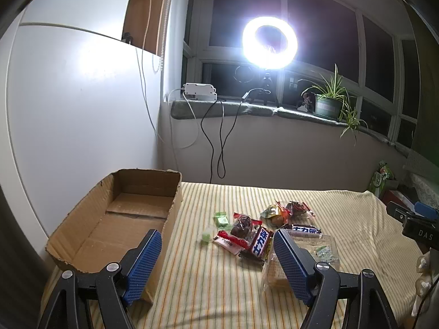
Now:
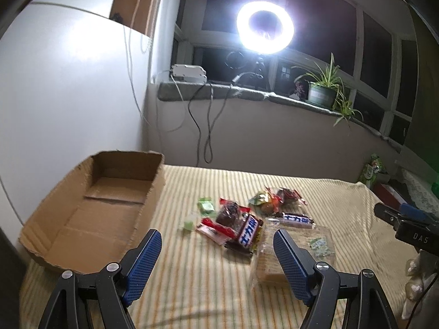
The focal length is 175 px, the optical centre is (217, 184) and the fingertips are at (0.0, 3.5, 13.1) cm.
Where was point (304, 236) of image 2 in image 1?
[310, 244]
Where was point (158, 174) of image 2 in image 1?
[177, 191]
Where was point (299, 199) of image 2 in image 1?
[307, 211]
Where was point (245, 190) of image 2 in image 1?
[257, 205]
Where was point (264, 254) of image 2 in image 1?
[274, 261]
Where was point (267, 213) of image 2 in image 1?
[278, 225]
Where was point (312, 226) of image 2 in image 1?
[320, 236]
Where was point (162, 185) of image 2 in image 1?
[180, 201]
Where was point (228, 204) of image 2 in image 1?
[241, 218]
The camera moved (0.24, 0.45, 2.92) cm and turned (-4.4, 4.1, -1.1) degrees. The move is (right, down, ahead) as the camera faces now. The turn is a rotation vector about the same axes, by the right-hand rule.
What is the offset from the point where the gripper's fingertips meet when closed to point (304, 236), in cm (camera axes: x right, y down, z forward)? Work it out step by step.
Same point in image 1: (310, 244)
Lens distortion: too large to triangulate
Estimated depth: about 22.1 cm
Right of the camera: about 12.4 cm
Down from the camera: about 7.4 cm
Offset = (right, down, depth) - fingertips = (12.4, 7.4, 22.1) - (0.0, 3.5, 13.1) = (12.4, 3.9, 9.0) cm
Would closing now pinch that exact spot? no
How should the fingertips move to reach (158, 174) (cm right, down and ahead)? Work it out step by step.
Same point in image 1: (177, 191)
Lens distortion: small
Corrected for the turn = (177, 191) rotated by (4.4, -4.1, 1.1) degrees = (164, 177)
Disparity in x = 164 - 158 = 6 px, too small to triangulate
Estimated depth: about 26.4 cm
Right of the camera: about -9.3 cm
Down from the camera: about -1.5 cm
Offset = (right, down, depth) - fingertips = (-9.3, -1.5, 26.4) - (0.0, 3.5, 13.1) = (-9.3, -5.0, 13.3) cm
Would closing now pinch that exact spot? no
